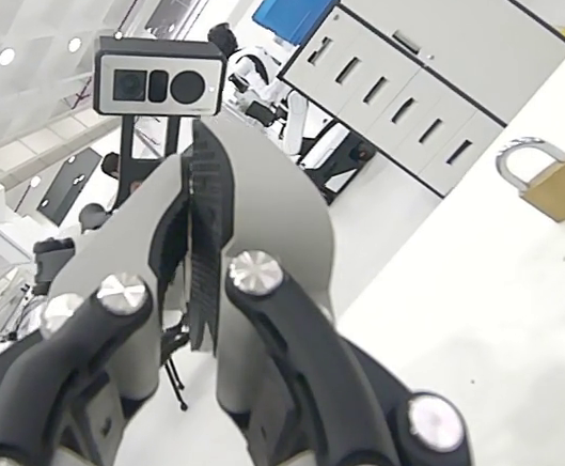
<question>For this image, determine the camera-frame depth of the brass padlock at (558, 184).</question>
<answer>about 0.36 m</answer>
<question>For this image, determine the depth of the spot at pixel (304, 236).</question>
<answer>about 0.11 m</answer>
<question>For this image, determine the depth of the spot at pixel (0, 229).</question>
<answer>about 4.84 m</answer>
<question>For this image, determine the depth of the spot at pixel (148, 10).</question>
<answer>about 5.89 m</answer>
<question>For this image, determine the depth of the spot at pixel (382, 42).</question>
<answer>about 2.49 m</answer>
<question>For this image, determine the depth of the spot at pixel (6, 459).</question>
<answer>about 0.06 m</answer>
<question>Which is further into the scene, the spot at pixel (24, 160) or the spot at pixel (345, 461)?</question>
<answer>the spot at pixel (24, 160)</answer>
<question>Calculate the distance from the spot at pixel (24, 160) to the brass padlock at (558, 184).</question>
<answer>about 5.83 m</answer>
